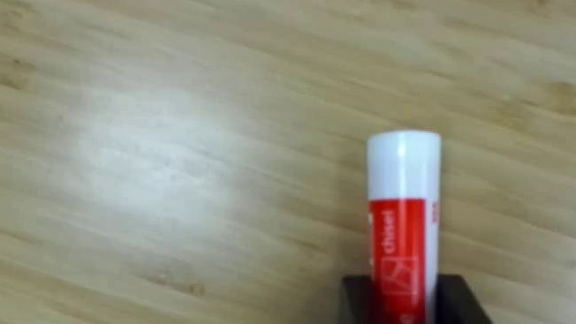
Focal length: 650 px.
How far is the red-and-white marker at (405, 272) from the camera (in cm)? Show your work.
Actual size ≈ 1.6 cm
Edge pixels: (372, 272), (436, 272)
Size in the image = 436 - 372 = 64 px
Depth = focal length × actual size / size in the image = 650 × 1.6 / 64 = 16.2 cm
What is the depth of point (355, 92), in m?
0.177
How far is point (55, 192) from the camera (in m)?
0.178
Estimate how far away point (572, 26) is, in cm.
17.6
